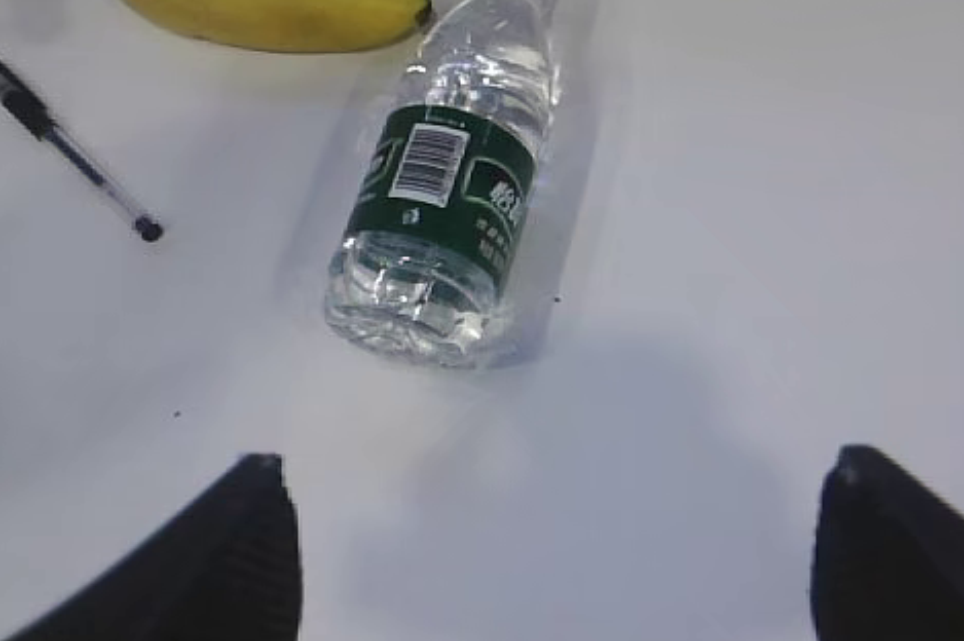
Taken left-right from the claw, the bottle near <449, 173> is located 0.03 meters to the left.
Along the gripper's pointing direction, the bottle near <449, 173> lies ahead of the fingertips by 0.24 meters.
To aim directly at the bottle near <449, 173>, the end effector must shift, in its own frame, down.
